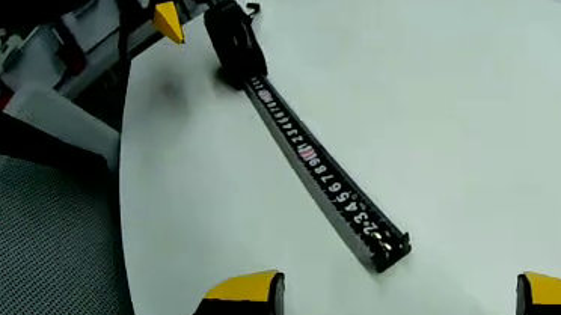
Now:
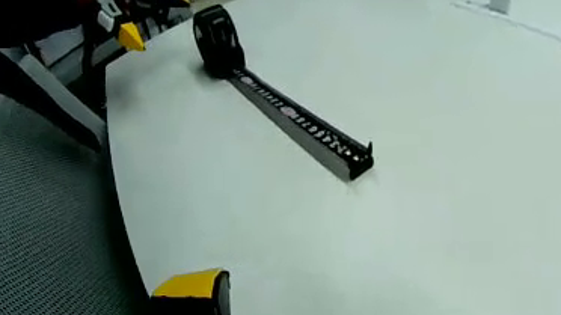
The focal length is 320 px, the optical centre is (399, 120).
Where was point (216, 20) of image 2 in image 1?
[233, 18]
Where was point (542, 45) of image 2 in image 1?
out of view
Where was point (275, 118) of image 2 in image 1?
[294, 154]
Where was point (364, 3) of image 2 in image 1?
out of view
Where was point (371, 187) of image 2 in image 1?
[406, 277]
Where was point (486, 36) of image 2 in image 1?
out of view
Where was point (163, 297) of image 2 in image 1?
on the gripper
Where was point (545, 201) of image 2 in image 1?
out of view
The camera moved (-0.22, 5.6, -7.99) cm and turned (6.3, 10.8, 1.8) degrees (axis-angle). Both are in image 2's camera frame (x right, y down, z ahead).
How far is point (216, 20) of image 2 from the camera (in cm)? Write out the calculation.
Match in image 1: (233, 18)
Lens distortion: too large to triangulate
Depth: about 34.2 cm
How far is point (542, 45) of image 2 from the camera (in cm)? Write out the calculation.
Match in image 1: out of view, so can't triangulate
Depth: about 42.1 cm
